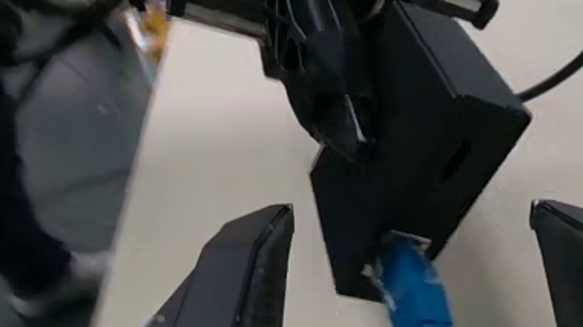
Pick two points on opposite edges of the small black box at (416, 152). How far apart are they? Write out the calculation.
Physical span: about 6.7 cm
Endpoints: (349, 295), (470, 38)
Span in the image = sqrt((470 - 349)^2 + (295 - 38)^2) = 284 px
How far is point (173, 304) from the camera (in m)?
0.07
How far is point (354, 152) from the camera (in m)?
0.14
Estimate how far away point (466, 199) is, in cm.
12.7
